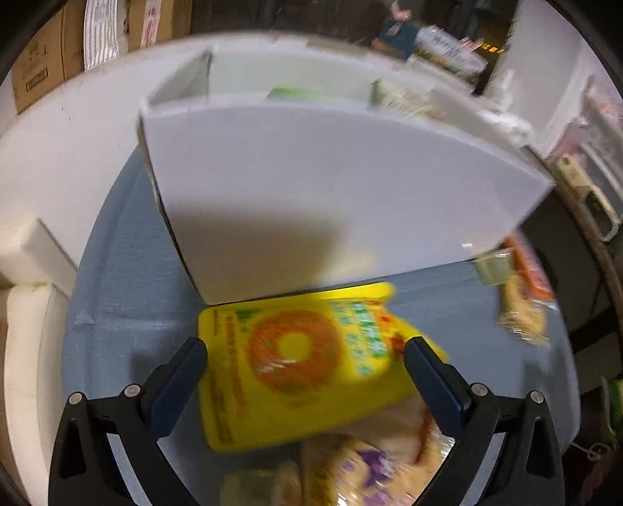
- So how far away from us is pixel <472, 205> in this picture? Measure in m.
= 0.114
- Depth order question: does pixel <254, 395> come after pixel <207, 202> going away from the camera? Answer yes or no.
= yes
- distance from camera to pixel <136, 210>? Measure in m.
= 0.170
